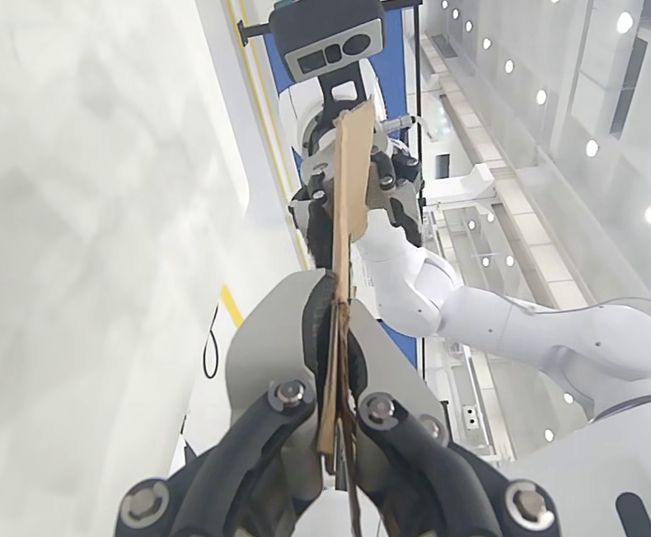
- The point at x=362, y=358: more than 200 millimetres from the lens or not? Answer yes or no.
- No
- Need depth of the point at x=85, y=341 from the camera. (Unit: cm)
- Close to 26.0 centimetres.
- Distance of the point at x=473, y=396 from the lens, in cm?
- Depth: 509.1 centimetres.
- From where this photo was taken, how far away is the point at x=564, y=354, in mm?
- It's about 521 millimetres away.
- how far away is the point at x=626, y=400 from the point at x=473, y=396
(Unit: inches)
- About 203.7 inches, straight-line.
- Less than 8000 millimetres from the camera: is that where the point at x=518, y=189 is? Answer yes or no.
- Yes
